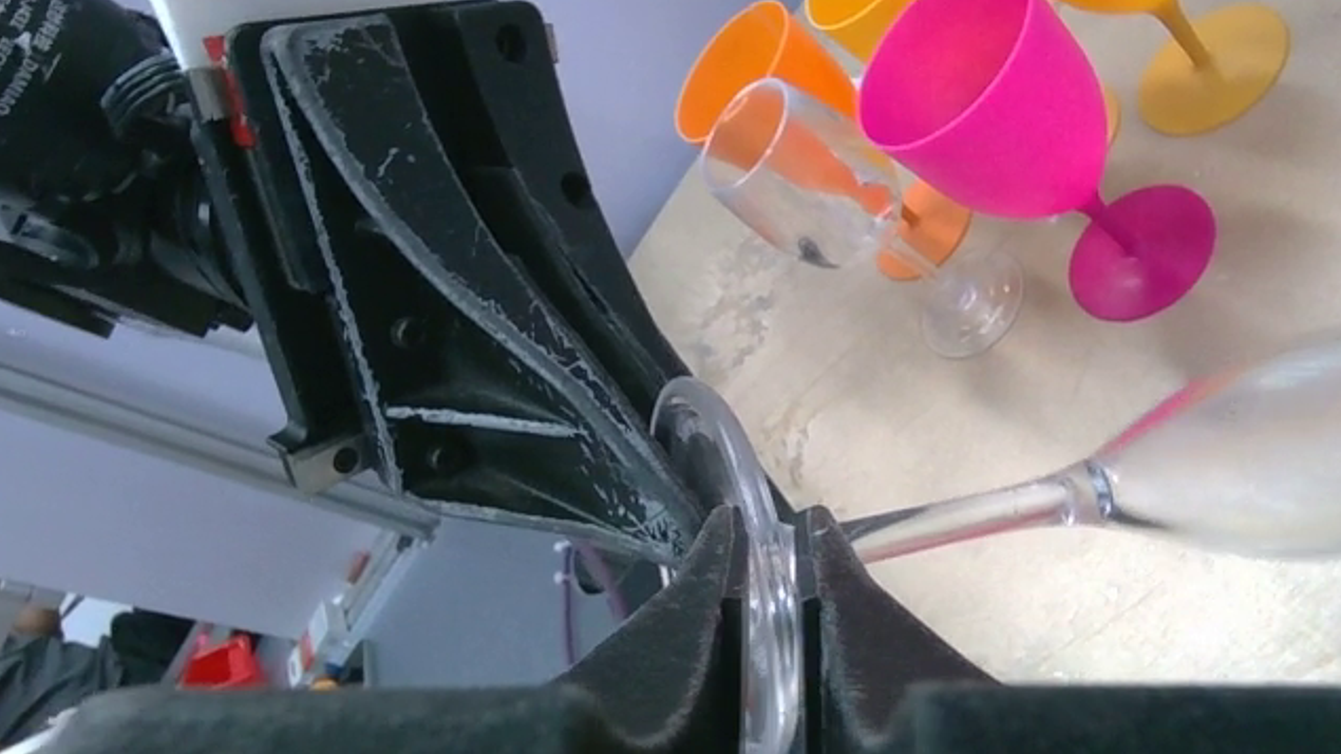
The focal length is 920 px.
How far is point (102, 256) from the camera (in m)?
0.23
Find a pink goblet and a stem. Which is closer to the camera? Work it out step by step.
Pink goblet: at (1025, 153), depth ≈ 34.7 cm
Stem: at (1166, 11), depth ≈ 42.3 cm
Depths: 34.7 < 42.3
Closer: pink goblet
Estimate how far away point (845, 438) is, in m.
0.56
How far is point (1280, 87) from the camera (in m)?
0.43
